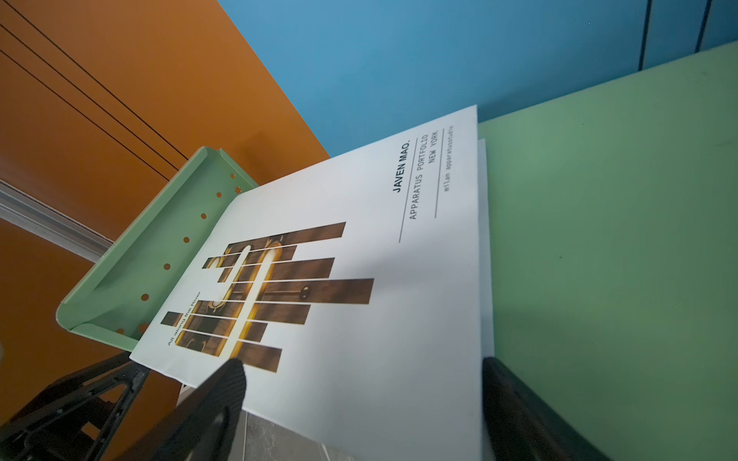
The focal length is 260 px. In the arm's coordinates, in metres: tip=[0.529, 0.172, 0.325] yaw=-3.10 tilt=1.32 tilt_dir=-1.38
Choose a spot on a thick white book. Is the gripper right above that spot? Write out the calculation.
Thick white book: pixel (326, 287)
Spot straight below the gripper: (377, 383)
Error right in the image ≈ -0.029 m
Error up in the image ≈ 0.052 m
Image right, in the arm's axes = (cos(yaw), sin(yaw)) = (cos(-3.10), sin(-3.10)) = (-0.999, -0.042)
Image up, in the arm's axes = (-sin(yaw), cos(yaw)) = (0.042, -0.999)
Move = error right × image right + error up × image up = -0.029 × (-0.999, -0.042) + 0.052 × (0.042, -0.999) = (0.031, -0.051) m
New position = tip + move = (0.529, 0.172) + (0.031, -0.051) = (0.560, 0.121) m
Distance to move = √(0.031² + (-0.051)²) = 0.060 m
Lined up (within 0.02 m)? 0.060 ≥ 0.02, so no
